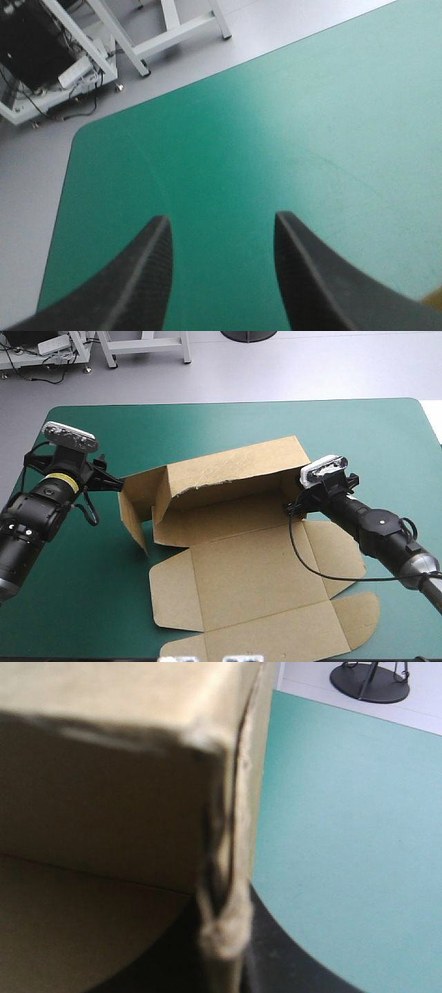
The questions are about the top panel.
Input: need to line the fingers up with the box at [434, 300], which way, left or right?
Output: right
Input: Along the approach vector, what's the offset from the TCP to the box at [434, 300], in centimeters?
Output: 12.8
